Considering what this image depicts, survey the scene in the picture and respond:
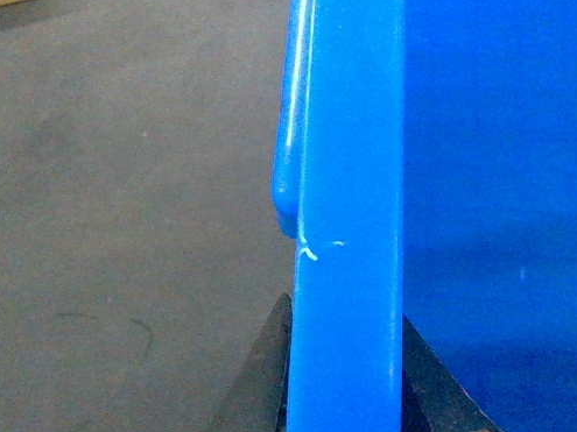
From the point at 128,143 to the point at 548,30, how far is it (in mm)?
476

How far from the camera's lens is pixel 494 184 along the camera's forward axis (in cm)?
22.3

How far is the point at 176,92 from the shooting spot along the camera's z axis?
2.076 ft

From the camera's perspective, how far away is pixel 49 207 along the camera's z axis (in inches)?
20.61

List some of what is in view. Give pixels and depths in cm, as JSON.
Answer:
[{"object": "grey floor", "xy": [91, 205], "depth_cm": 51.6}]

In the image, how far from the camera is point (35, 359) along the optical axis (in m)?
0.40

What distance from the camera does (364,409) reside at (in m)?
0.06

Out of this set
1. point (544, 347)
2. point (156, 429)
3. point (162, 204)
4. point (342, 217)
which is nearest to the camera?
point (342, 217)

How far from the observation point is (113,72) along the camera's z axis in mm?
685

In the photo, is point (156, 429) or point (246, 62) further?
point (246, 62)

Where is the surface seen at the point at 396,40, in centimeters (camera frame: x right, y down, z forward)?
(1.7, -2.8, 7.4)

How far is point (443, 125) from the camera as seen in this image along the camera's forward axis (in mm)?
228

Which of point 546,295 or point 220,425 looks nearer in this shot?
point 220,425

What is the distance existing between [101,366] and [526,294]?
32.4cm

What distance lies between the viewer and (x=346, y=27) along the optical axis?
0.248ft

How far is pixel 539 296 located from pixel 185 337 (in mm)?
276

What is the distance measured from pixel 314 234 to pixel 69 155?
0.58m

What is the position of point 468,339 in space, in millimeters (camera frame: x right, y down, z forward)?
(85, 59, 226)
